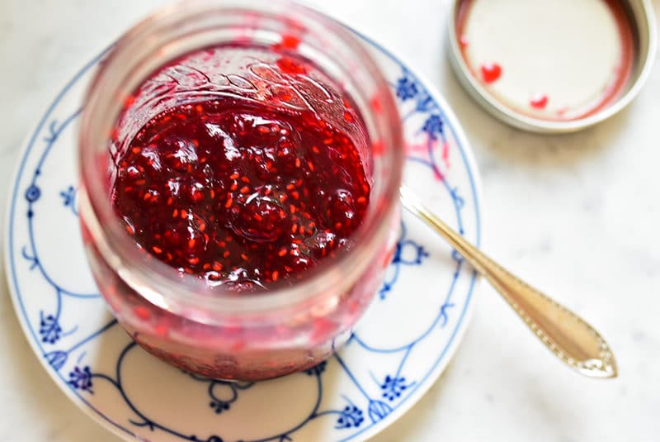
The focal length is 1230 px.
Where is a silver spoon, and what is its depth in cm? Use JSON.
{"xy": [530, 303], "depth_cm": 36.5}
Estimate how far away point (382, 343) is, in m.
0.35
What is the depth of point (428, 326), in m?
0.36
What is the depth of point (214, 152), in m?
0.33
